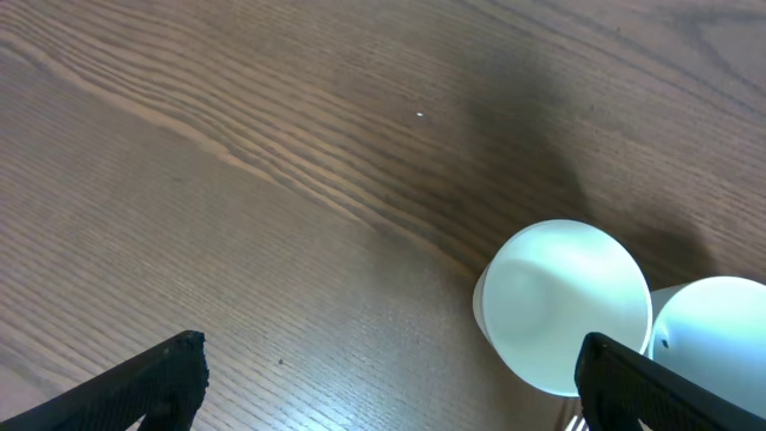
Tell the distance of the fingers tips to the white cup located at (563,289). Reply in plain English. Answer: The white cup located at (563,289) sits 19.2 cm from the gripper's fingertips.
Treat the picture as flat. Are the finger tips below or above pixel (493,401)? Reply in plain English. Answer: In the picture, the finger tips are above pixel (493,401).
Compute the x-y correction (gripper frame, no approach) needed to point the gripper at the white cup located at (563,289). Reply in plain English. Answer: The alignment correction needed for the white cup located at (563,289) in the tool frame is 11.5 cm right and 7.9 cm down.
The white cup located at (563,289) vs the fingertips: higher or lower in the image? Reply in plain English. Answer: The white cup located at (563,289) is higher in the image.
